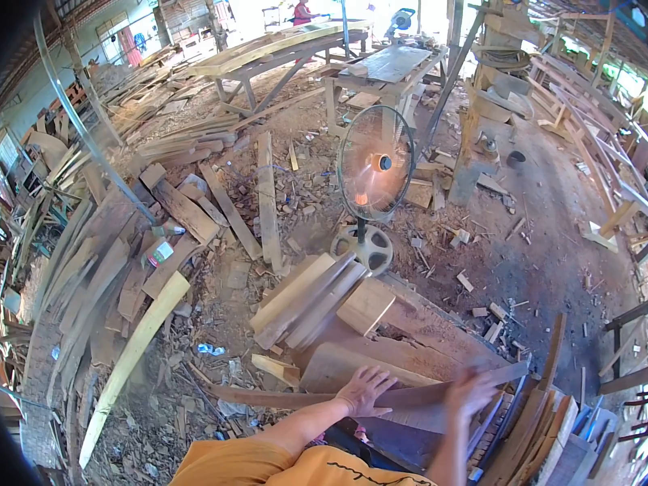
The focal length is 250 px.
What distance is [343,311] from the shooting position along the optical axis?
697 mm

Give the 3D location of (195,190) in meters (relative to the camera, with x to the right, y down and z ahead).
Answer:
(-1.121, -0.449, 1.935)

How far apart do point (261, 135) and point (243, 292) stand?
5.053ft

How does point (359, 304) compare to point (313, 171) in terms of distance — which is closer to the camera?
point (359, 304)

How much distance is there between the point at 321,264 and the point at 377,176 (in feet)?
3.95

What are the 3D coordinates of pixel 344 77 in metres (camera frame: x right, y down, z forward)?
(0.120, -1.162, 1.473)

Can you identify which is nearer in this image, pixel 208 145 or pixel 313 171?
pixel 313 171

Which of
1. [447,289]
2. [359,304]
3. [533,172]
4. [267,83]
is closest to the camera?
[359,304]

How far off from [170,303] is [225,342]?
0.52 meters

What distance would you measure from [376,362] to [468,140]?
4.070 ft

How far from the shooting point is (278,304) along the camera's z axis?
72.5 centimetres

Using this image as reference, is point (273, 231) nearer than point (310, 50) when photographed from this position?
Yes

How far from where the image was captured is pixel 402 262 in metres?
1.48

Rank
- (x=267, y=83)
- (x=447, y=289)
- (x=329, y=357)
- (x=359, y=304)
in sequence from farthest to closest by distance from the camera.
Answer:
(x=267, y=83)
(x=447, y=289)
(x=359, y=304)
(x=329, y=357)

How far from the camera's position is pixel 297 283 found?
756mm

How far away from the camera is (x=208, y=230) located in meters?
1.74

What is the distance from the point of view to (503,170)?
181.4cm

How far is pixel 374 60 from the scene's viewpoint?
1610 millimetres

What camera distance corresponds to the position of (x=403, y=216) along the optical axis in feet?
5.42

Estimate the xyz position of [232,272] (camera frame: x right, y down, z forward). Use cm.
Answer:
(-63.5, 19.9, 163.9)

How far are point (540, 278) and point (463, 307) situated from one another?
0.70 metres

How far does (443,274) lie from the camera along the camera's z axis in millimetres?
1399

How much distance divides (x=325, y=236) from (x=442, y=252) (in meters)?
0.79
